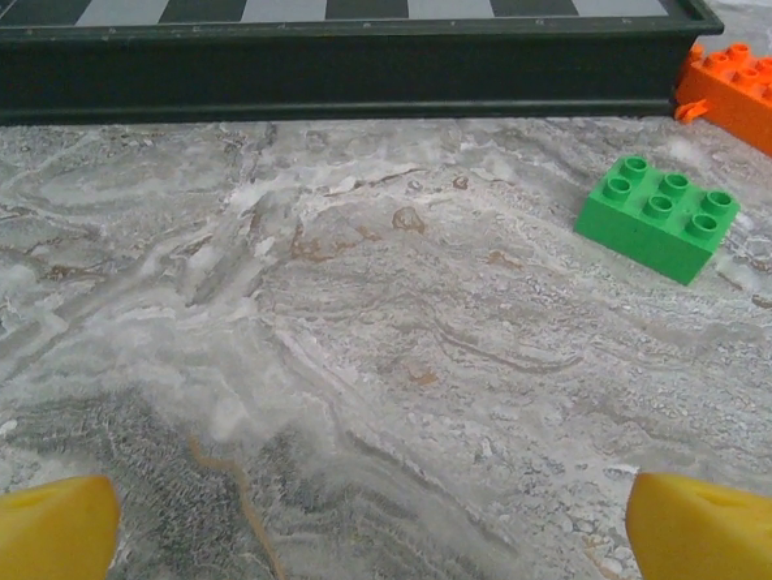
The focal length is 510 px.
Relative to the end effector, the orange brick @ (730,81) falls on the right.
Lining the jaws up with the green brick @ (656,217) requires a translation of 4.2 inches to the right and 0.9 inches up.
